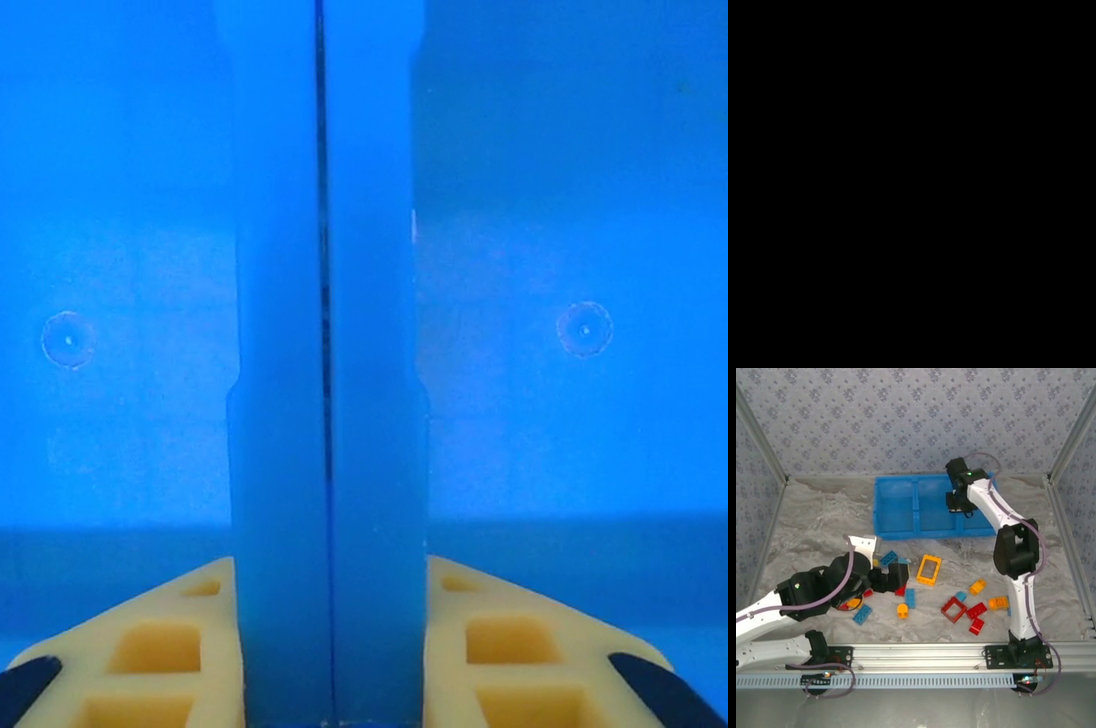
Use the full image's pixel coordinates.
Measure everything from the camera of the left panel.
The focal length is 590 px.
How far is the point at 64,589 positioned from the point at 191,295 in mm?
93

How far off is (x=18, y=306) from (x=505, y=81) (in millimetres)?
145

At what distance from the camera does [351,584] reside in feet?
0.207

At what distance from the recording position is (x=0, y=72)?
0.487ft

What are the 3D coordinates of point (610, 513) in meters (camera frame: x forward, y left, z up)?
(0.173, -0.070, -0.043)

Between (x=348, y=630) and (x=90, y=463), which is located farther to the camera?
(x=90, y=463)

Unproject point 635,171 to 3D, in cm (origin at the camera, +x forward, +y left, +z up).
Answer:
(16.4, -7.3, 5.2)

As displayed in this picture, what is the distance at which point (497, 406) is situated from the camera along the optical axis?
0.548 feet

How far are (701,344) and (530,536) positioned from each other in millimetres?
71

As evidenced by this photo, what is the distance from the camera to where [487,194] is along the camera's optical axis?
161 millimetres

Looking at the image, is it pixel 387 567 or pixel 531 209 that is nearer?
pixel 387 567

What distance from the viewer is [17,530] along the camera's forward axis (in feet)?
0.529

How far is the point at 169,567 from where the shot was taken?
0.165m

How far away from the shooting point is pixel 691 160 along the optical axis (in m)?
0.165

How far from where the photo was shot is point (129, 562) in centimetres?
16.4

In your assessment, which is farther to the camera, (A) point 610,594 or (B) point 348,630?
(A) point 610,594

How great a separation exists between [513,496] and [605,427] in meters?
0.032

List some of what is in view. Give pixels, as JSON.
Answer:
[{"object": "divider wall", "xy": [326, 380]}]
